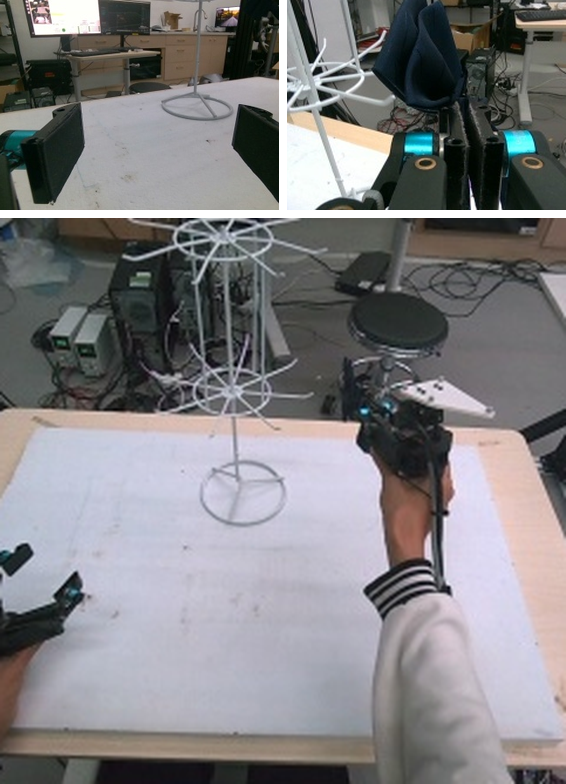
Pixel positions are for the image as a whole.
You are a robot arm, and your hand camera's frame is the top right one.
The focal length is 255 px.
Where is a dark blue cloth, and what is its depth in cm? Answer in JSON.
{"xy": [422, 55], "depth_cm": 11.3}
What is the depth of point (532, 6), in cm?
144.9
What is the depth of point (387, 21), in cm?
310.8
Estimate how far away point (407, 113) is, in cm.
181.6
